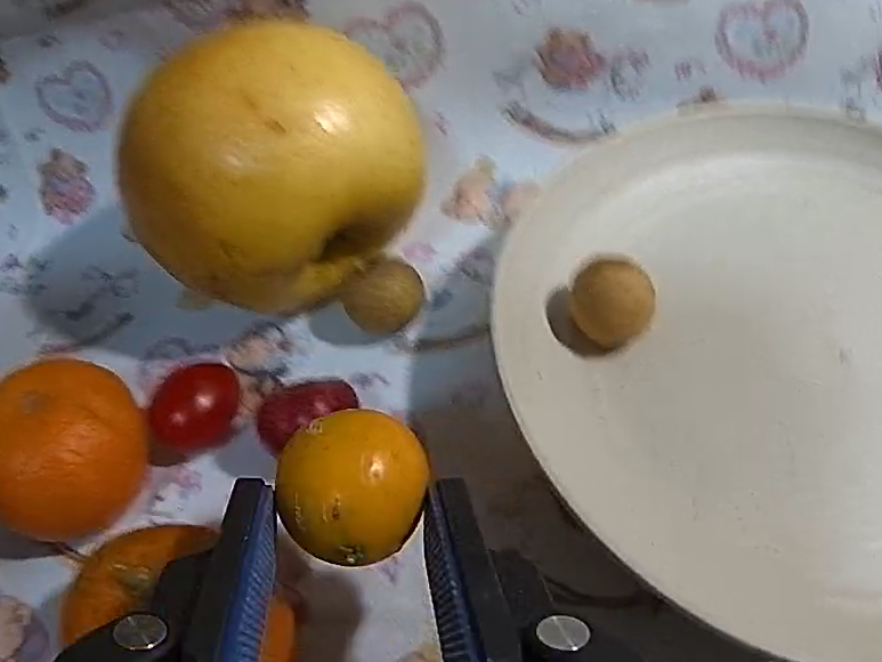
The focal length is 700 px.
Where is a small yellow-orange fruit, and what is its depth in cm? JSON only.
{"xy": [353, 487], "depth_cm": 11.3}
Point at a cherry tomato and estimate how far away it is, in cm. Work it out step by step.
Position in the image: (193, 402)
Edge pixels: (148, 408), (237, 408)
Size in pixels = 237 − 148 = 89 px
Actual size ≈ 2.4 cm
Depth = focal length × actual size ÷ size in pixels = 700 × 2.4 ÷ 89 = 18.9 cm
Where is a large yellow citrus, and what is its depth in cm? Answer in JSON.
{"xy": [270, 166], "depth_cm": 16.9}
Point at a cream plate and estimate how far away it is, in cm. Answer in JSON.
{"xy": [841, 576], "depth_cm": 11.8}
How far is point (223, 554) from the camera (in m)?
0.095
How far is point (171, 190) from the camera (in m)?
0.175
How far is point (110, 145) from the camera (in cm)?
27.8
